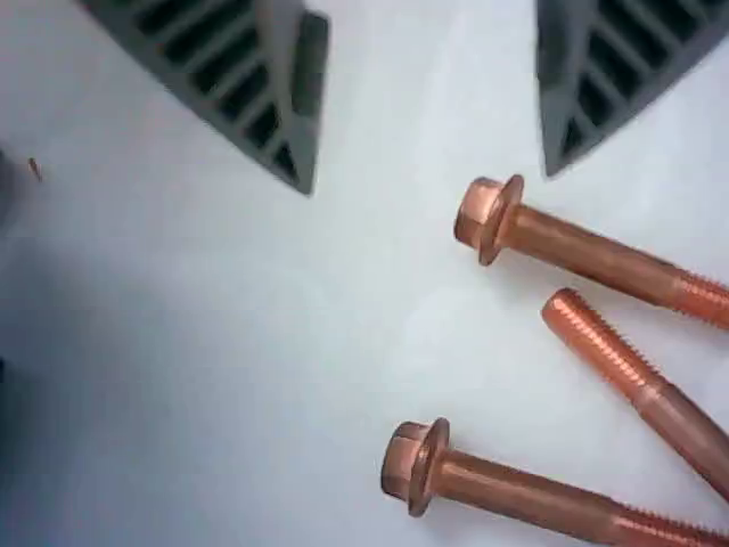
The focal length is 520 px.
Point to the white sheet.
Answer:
(228, 376)

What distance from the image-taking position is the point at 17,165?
206 mm
